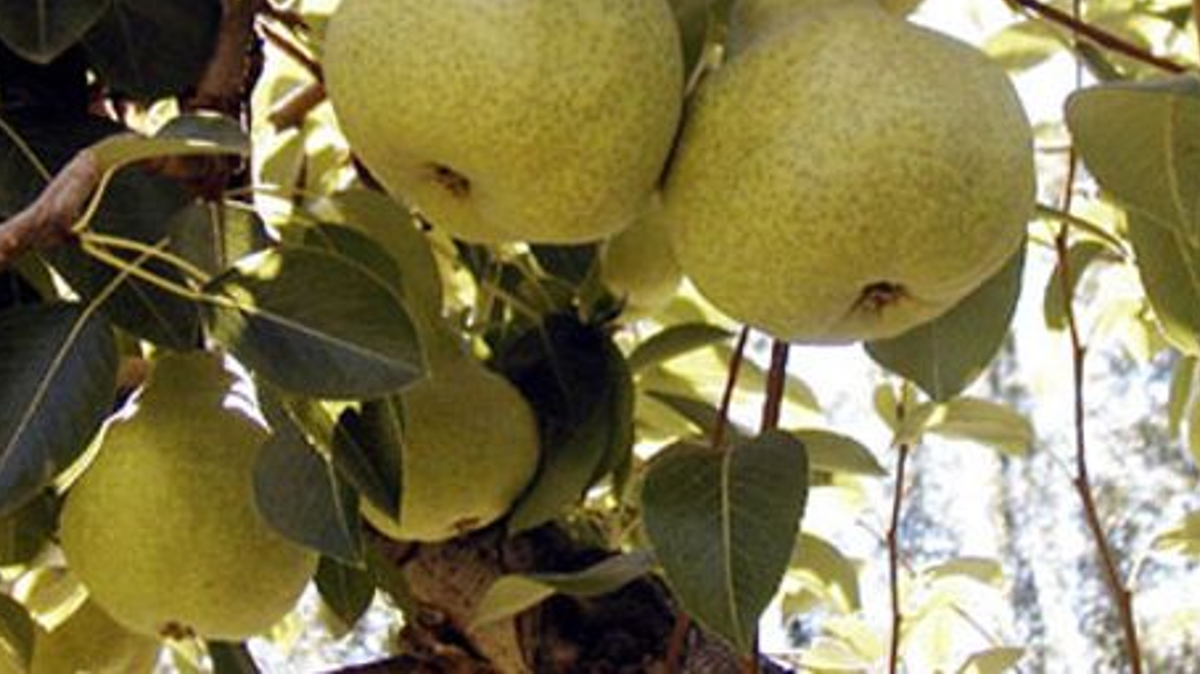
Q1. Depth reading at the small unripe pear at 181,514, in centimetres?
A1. It's 83.9 cm away.

